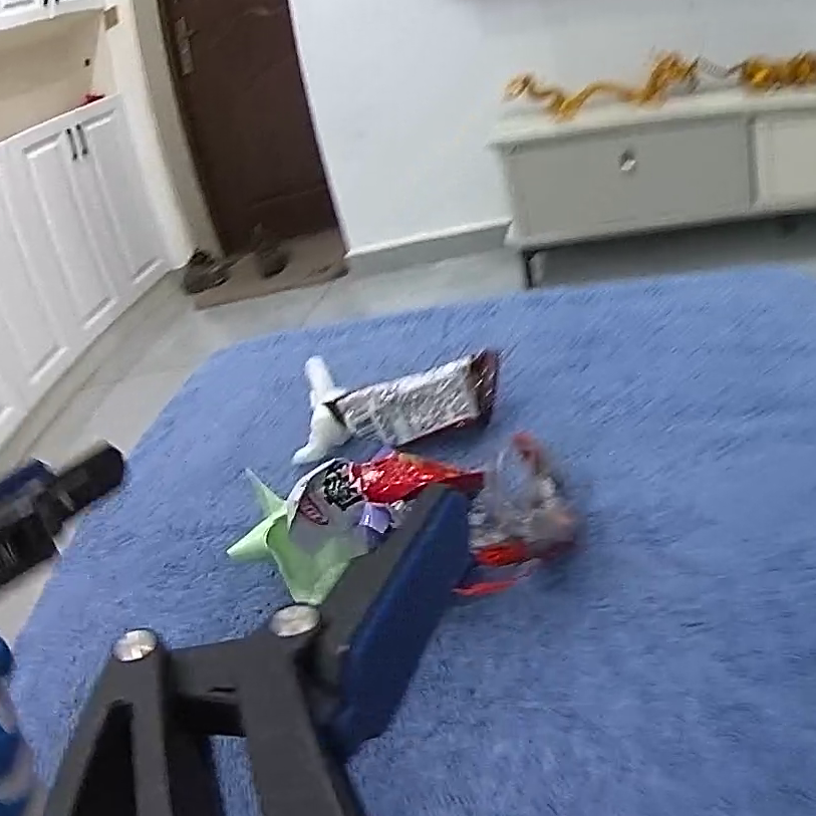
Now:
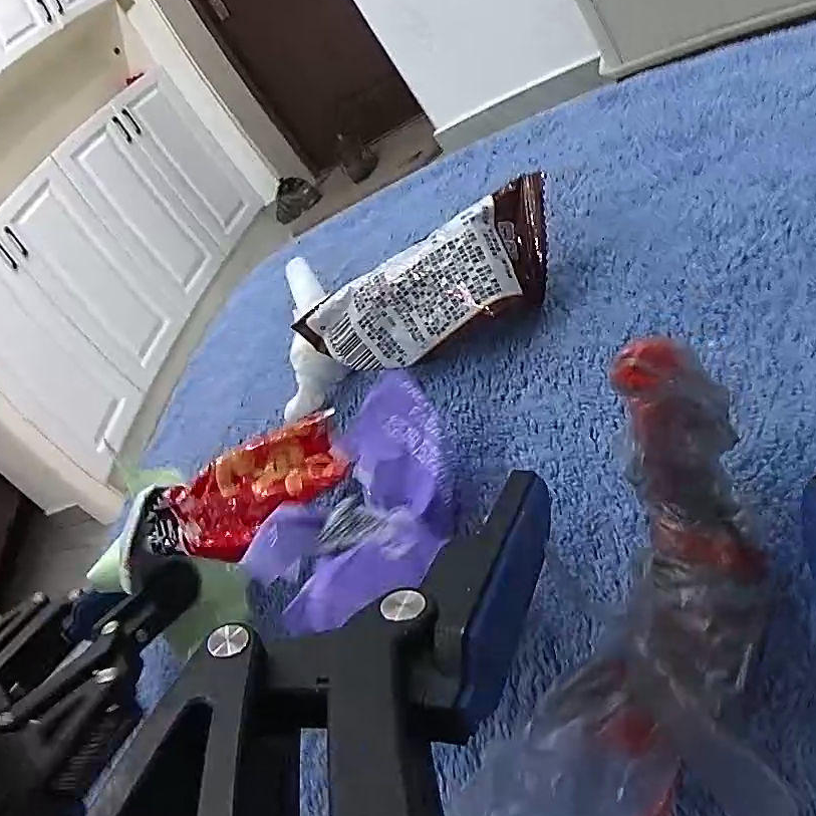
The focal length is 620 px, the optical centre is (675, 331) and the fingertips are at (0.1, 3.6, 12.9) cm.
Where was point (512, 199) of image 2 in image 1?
[479, 362]
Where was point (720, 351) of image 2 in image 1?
[583, 465]
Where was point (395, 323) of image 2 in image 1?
[399, 417]
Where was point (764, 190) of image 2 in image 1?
[622, 385]
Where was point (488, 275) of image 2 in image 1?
[462, 403]
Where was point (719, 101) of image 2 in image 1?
[605, 322]
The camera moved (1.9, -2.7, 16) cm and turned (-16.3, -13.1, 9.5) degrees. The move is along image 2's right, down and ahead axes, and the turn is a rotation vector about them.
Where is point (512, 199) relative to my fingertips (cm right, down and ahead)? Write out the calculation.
Match in image 1: (479, 362)
Lens distortion: small
Without the rotation = (479, 362) rotated by (16.3, 13.1, -9.5) degrees = (618, 206)
Shift in x = 618 - 512 = 106 px
Pixels from centre = 618 - 675 = -57 px
Depth = (focal length * move right - pixels from centre * move ahead) / shift = (620 * 1.9 - (-57) * 16) / 106 = (1178 - (-912)) / 106 = 2090 / 106 = 19.7 cm
Right of the camera ~ -5.4 cm
Down from the camera ~ -4.4 cm
Offset = (right, down, depth) - fingertips = (-5.4, -4.4, 19.7) - (0.1, 3.6, 12.9) = (-5.5, -8.0, 6.8) cm
If I closed now, would that point be between the fingertips? no
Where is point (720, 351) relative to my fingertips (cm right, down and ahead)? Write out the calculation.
Match in image 1: (583, 465)
Lens distortion: too large to triangulate
Estimated depth ~ 16.8 cm
Right of the camera = (x - centre x) * depth / focal length = (720 - 675) * 16.8 / 620 = 1.2 cm
Down from the camera = (y - centre y) * depth / focal length = (351 - 331) * 16.8 / 620 = 0.5 cm
Offset = (right, down, depth) - fingertips = (1.2, 0.5, 16.8) - (0.1, 3.6, 12.9) = (1.1, -3.1, 3.9) cm
If I closed now, would that point be between the fingertips? no
